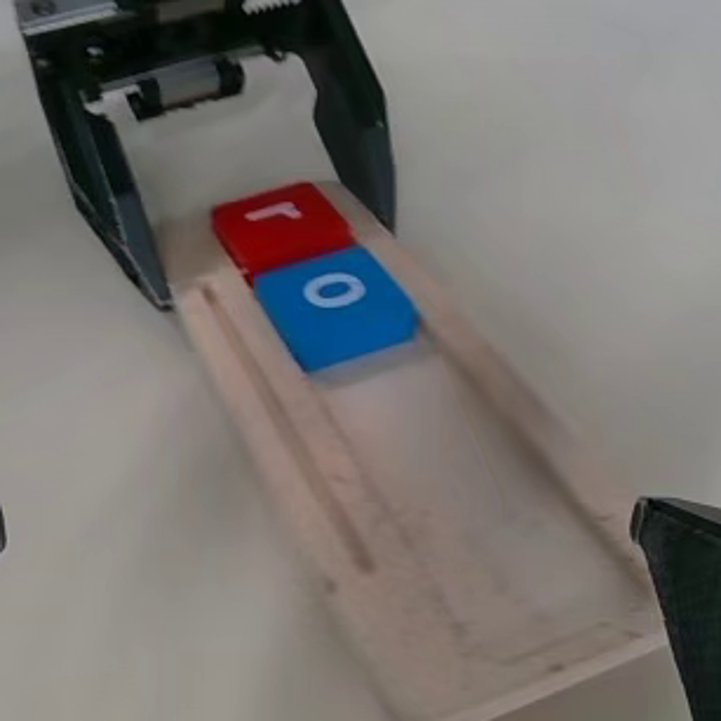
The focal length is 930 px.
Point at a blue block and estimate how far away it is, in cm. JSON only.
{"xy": [334, 306], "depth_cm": 22.5}
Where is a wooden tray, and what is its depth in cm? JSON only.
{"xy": [461, 524], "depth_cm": 17.7}
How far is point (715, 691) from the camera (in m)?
0.087
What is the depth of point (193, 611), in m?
0.196
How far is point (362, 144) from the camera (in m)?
0.257
